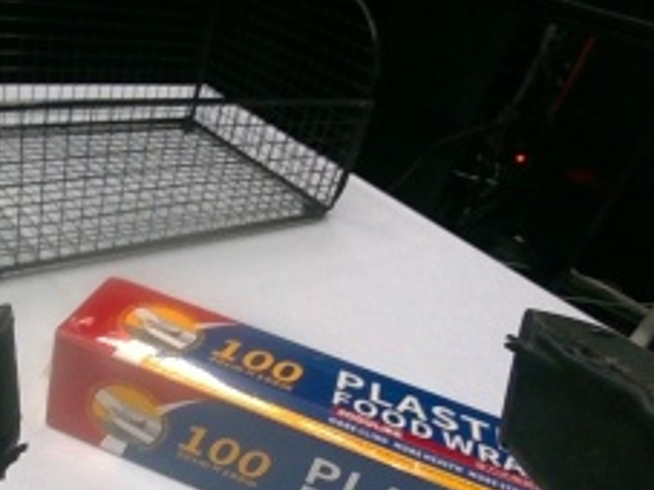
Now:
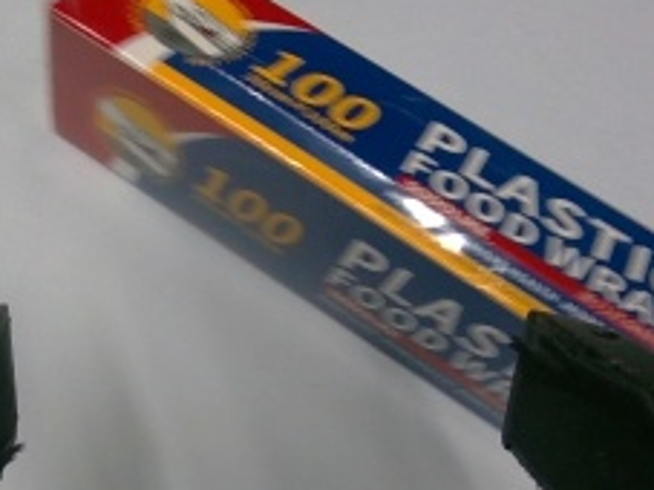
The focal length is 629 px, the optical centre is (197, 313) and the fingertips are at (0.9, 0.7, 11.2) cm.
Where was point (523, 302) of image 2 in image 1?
[443, 476]
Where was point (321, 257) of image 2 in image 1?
[289, 480]
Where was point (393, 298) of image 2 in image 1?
out of view
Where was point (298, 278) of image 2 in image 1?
out of view
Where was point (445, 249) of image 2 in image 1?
[378, 449]
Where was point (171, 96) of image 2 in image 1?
[159, 378]
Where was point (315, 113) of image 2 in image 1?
[260, 375]
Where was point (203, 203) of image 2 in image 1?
[186, 459]
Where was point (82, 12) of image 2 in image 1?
[84, 331]
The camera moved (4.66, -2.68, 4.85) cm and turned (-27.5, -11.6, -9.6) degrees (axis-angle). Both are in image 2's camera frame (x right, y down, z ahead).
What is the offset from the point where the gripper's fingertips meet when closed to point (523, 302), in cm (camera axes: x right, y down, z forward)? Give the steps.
In image 1: (443, 476)
Lens distortion: small
Without the rotation = (443, 476) rotated by (27.5, 11.6, 9.6) degrees = (590, 223)
Shift in y = 223 - 302 = -79 px
Pixels from centre = 223 - 313 = -90 px
Depth = (focal length * move down - pixels from centre * move ahead) / shift = (629 * (-2.68) - (-90) * 4.85) / (-79) = (-1685.72 - (-436.5)) / (-79) = -1249.22 / (-79) = 15.8 cm
Right of the camera = (x - centre x) * depth / focal length = (523 - 197) * 15.8 / 629 = 8.2 cm
Down from the camera = (y - centre y) * depth / focal length = (302 - 313) * 15.8 / 629 = -0.3 cm
Offset = (right, down, depth) - fingertips = (8.2, -0.3, 15.8) - (0.9, 0.7, 11.2) = (7.3, -1.0, 4.6) cm
Is that point where the fingertips would close? no
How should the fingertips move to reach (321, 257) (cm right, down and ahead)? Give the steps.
In image 1: (289, 480)
Lens distortion: small
Without the rotation = (289, 480) rotated by (27.5, 11.6, 9.6) degrees = (419, 198)
Shift in x = 419 - 321 = 98 px
Pixels from centre = 419 - 197 = 222 px
Depth = (focal length * move right - pixels from centre * move ahead) / shift = (629 * 4.66 - 222 * 4.85) / 98 = (2931.14 - 1076.7) / 98 = 1854.44 / 98 = 18.9 cm
Right of the camera = (x - centre x) * depth / focal length = (321 - 197) * 18.9 / 629 = 3.7 cm
Down from the camera = (y - centre y) * depth / focal length = (257 - 313) * 18.9 / 629 = -1.7 cm
Offset = (right, down, depth) - fingertips = (3.7, -1.7, 18.9) - (0.9, 0.7, 11.2) = (2.8, -2.4, 7.7) cm
Is that point where the fingertips would close? no
